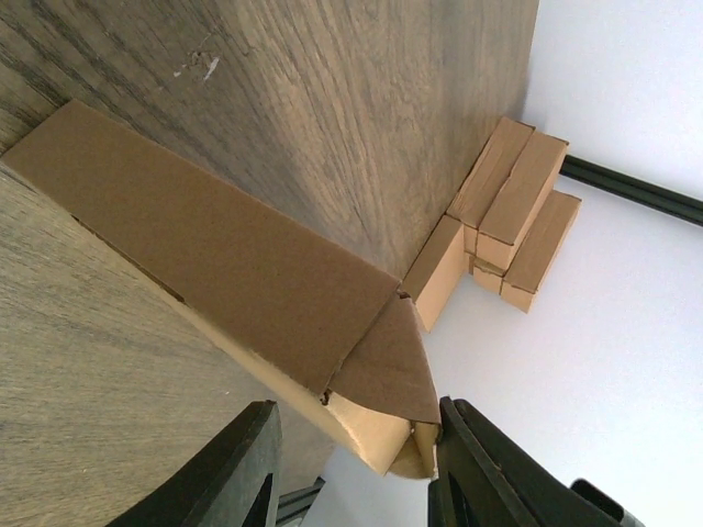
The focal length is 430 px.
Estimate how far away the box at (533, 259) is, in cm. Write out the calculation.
True size ≈ 19.5 cm
Endpoints: (512, 303), (566, 195)
Size in the image = √((566 - 512)² + (303 - 195)²) = 121 px
Depth = focal length × true size / size in the image = 430 × 19.5 / 121 = 69.3 cm
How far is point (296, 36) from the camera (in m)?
0.218
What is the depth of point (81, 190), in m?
0.121
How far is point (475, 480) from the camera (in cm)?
6.8
